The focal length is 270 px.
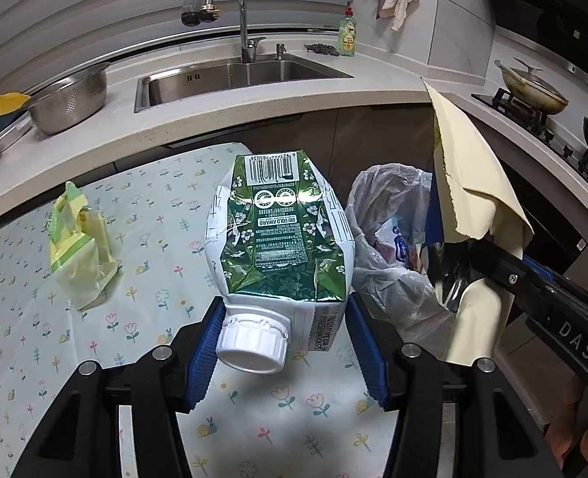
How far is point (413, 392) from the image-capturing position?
0.058 metres

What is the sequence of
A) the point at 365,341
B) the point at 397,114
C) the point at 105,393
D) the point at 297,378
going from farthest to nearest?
the point at 397,114 → the point at 297,378 → the point at 365,341 → the point at 105,393

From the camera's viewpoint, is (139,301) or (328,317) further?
(139,301)

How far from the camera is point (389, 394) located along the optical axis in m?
0.063

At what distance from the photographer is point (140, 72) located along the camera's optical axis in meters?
0.698

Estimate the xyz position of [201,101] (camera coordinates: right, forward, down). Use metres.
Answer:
(-0.188, 0.473, -0.280)

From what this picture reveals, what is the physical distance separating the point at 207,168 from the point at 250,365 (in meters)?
0.385

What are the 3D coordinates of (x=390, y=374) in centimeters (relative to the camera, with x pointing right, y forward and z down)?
(2.9, 6.9, 4.0)

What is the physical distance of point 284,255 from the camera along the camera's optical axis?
108 millimetres

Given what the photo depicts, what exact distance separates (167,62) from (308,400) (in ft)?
3.391

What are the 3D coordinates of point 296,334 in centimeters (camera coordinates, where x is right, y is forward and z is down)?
(0.1, 11.4, 4.2)

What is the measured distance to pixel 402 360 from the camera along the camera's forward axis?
0.238 ft

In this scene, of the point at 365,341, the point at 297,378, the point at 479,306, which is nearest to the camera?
the point at 365,341

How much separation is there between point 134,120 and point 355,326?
1.761ft

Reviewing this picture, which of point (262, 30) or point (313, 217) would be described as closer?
point (313, 217)

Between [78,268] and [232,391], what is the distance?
0.650 ft

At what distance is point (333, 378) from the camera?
21.4cm

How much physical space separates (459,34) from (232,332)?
4.112 feet

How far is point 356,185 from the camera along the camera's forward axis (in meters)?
0.383

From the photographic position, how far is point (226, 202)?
118 millimetres

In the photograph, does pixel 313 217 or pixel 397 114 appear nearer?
pixel 313 217

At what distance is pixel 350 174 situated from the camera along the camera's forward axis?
765 millimetres

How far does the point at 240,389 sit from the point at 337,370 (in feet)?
0.285
